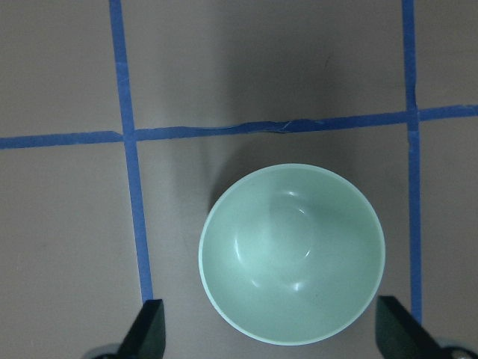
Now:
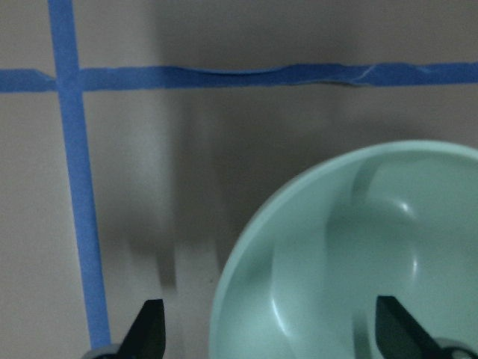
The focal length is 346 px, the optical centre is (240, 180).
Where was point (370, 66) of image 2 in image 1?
[288, 121]
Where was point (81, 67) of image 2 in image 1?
[135, 129]
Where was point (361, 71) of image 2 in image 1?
[283, 124]
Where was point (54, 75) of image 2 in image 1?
[122, 133]
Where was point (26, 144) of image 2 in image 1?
[107, 169]
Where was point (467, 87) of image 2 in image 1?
[346, 130]
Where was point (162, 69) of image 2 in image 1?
[177, 128]
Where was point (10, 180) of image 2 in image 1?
[99, 188]
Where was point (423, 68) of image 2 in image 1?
[319, 121]
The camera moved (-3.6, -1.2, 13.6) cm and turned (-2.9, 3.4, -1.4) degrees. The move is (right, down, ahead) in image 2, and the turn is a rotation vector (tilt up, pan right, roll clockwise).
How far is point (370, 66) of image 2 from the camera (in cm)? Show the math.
In image 1: (288, 121)
Lens distortion: small
Corrected for the turn = (288, 121) rotated by (2.9, -3.4, 1.4) degrees = (269, 104)
Shift in x = 269 − 370 = -101 px
Pixels from centre = 269 − 240 = 29 px
Depth = (focal length × move right − pixels from centre × move ahead) ÷ shift = (346 × (-3.6) − 29 × 13.6) ÷ (-101) = (-1245.6 − 394.4) ÷ (-101) = -1640 ÷ (-101) = 16.2 cm
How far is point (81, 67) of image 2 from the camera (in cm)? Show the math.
In image 1: (135, 129)
Lens distortion: small
Corrected for the turn = (135, 129) rotated by (2.9, -3.4, 1.4) degrees = (113, 107)
Shift in y = 107 − 67 = 40 px
Pixels from centre = 107 − 180 = -73 px
Depth = (focal length × move down − pixels from centre × move ahead) ÷ shift = (346 × (-1.2) − (-73) × 13.6) ÷ 40 = (-415.2 − (-992.8)) ÷ 40 = 577.6 ÷ 40 = 14.4 cm
